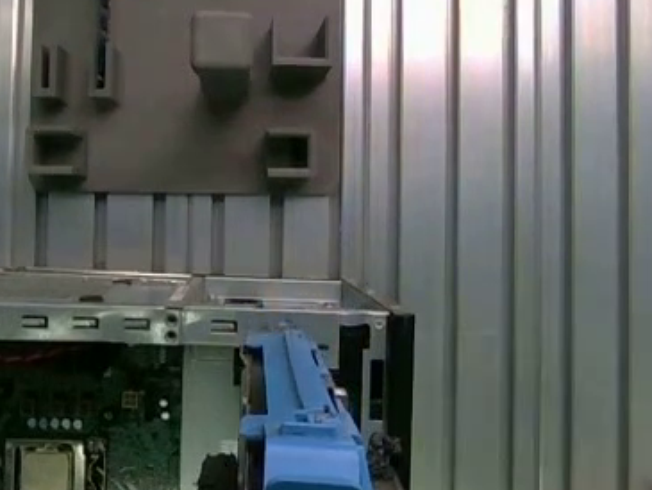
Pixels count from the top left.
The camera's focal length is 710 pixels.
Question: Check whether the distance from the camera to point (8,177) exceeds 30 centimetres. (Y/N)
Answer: Y.

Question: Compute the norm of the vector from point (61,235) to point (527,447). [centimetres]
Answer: Approximately 34.4 centimetres.

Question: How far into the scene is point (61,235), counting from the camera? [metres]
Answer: Around 0.458 metres.

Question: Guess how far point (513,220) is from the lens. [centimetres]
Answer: Depth: 49.4 centimetres.

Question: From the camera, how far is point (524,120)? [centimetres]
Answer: Approximately 49.2 centimetres.

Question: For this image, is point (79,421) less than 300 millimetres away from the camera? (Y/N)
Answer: N.

